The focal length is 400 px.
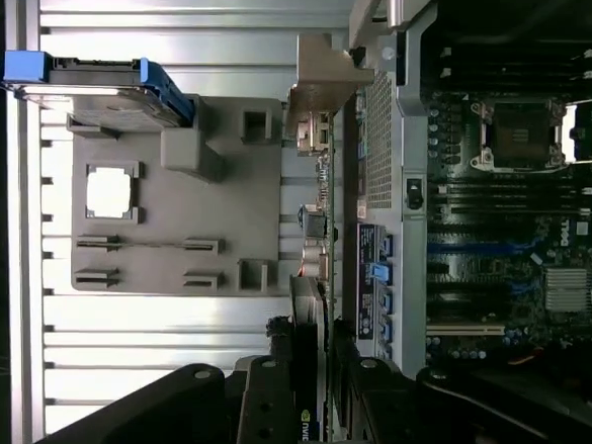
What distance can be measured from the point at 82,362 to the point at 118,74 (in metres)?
0.325

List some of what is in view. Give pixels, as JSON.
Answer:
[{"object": "gpu", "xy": [315, 235]}]

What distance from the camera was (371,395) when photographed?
9.2 cm

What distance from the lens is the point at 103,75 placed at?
10.36 inches

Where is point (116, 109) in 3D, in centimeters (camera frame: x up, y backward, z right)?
(8.8, -30.8, -14.1)

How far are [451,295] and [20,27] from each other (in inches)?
21.39

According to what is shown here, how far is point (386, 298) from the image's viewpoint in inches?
11.44

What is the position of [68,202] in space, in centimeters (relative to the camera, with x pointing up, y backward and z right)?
(2.1, -42.4, -24.7)

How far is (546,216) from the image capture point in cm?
41.2

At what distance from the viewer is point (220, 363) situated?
16.87 inches

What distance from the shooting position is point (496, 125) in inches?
16.00

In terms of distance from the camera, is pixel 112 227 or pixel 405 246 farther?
pixel 112 227

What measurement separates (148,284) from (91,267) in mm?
63

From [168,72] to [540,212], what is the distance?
0.418m

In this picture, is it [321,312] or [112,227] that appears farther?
[112,227]

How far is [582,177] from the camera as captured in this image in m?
0.412

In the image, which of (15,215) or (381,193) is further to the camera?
(15,215)

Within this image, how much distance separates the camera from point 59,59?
0.866ft
